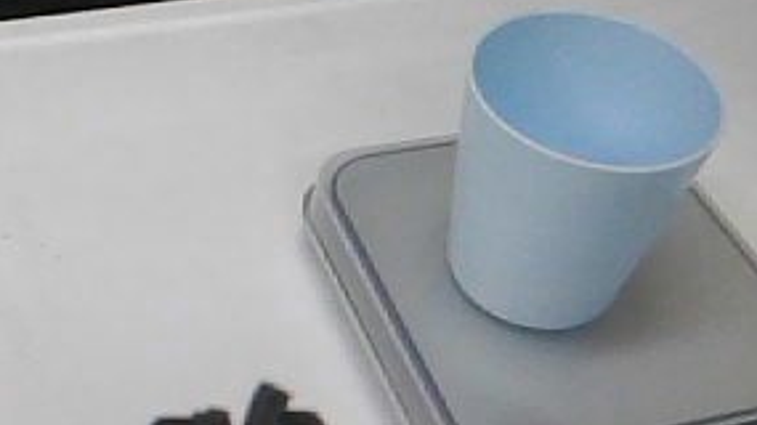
Q: Does the cup measure wider than 0.04 metres across? Return a boolean.
A: true
